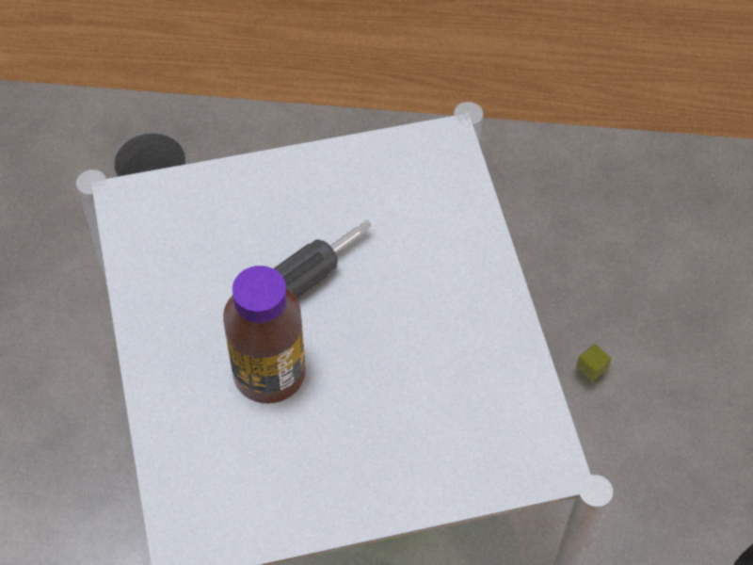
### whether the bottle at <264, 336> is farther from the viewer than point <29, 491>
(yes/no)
no

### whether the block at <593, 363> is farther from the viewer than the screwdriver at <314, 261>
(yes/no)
yes

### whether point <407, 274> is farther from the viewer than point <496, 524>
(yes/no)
no

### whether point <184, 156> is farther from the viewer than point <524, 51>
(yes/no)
no

